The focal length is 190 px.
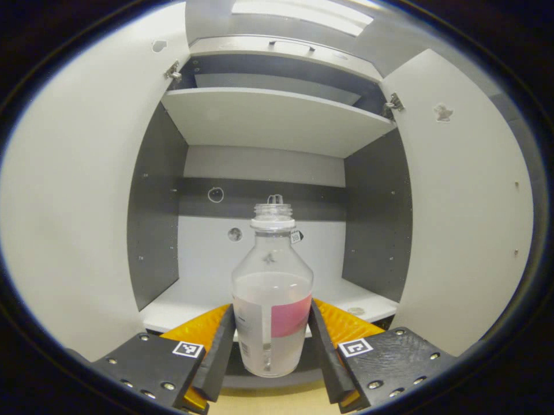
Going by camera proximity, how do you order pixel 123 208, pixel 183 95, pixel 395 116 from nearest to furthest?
1. pixel 123 208
2. pixel 183 95
3. pixel 395 116

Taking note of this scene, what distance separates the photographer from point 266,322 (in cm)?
10.4

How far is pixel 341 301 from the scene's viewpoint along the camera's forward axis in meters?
0.36

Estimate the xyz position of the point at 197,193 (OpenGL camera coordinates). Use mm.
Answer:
(-223, 44, -480)

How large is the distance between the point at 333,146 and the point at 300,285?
48.7cm

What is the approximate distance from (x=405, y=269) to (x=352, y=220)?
259 millimetres

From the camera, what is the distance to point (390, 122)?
33.3cm

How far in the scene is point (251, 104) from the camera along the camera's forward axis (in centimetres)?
31.8

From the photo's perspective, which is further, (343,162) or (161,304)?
(343,162)

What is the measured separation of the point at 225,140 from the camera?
0.48m

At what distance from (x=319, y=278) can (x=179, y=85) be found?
2.302ft

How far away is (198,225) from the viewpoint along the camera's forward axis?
0.47 m

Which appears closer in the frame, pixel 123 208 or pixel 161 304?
pixel 123 208

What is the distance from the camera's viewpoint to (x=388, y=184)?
0.38 meters

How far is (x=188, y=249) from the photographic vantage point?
460 mm

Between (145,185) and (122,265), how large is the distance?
16.0 cm

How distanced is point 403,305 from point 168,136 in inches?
25.66

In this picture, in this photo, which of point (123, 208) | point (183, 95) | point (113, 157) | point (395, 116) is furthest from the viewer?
point (395, 116)

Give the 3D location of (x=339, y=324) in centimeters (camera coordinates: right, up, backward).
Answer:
(4.4, -9.0, -9.7)

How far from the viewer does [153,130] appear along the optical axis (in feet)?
0.85

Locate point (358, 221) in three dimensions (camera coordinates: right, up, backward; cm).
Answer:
(23.7, -4.6, -50.0)

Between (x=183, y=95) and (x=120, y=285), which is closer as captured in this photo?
(x=120, y=285)

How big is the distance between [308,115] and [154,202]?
38.0cm
